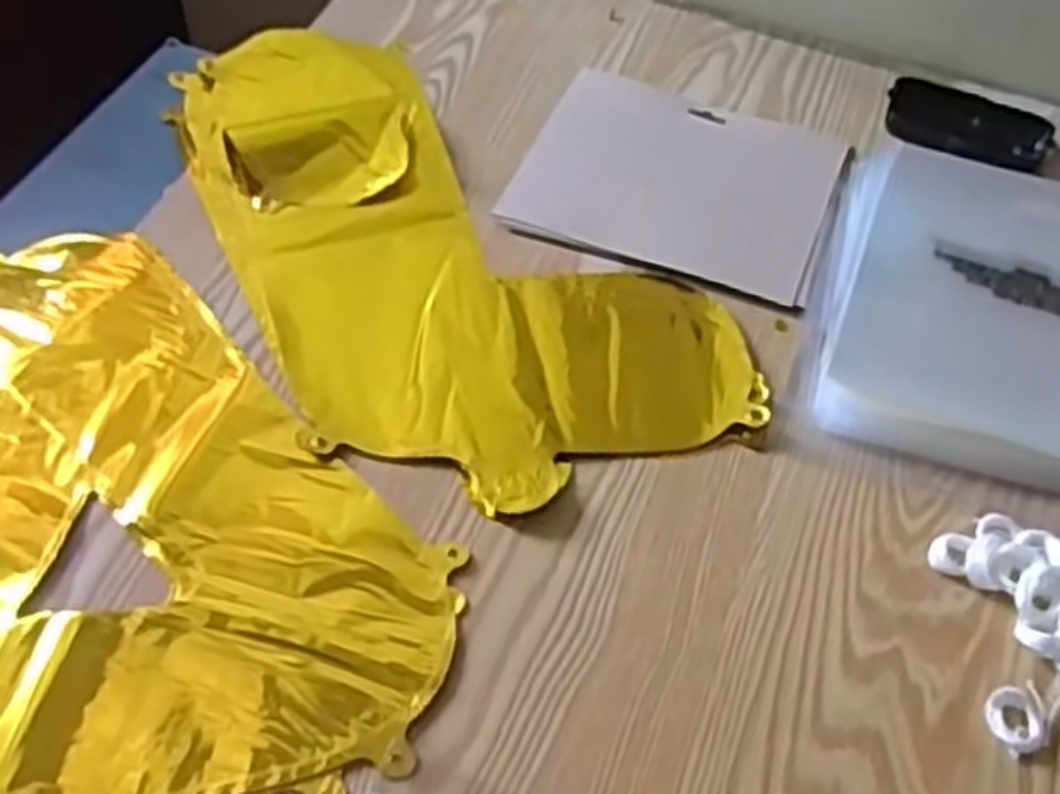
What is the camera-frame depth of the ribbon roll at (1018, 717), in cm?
50.4
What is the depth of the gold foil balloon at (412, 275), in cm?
65.9
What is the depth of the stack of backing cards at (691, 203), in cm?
70.3
